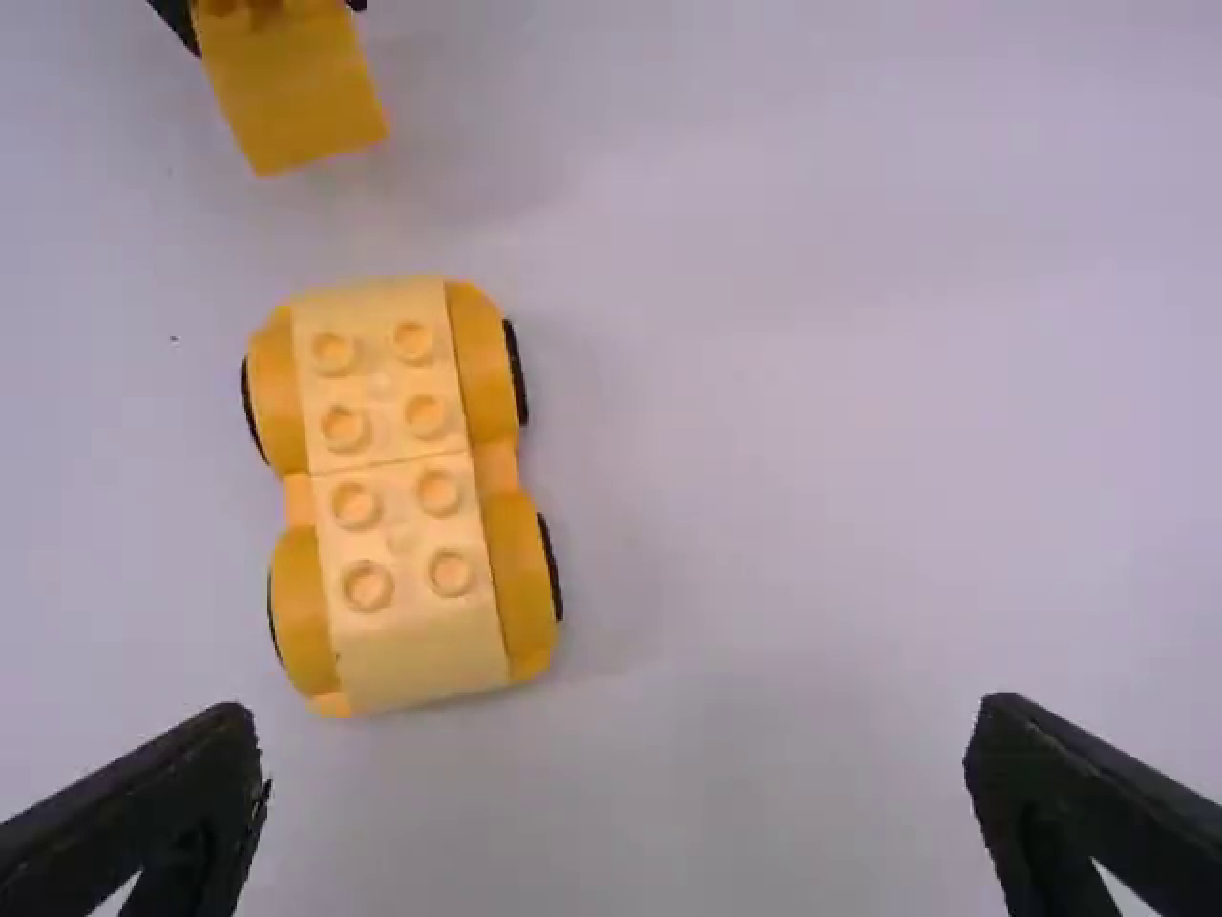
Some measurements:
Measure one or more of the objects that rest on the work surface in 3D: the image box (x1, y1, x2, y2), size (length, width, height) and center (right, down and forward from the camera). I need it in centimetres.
- yellow toy car: [242, 279, 563, 716], [8.7, 5.6, 4.2], [-4.5, 0.8, 16.5] cm

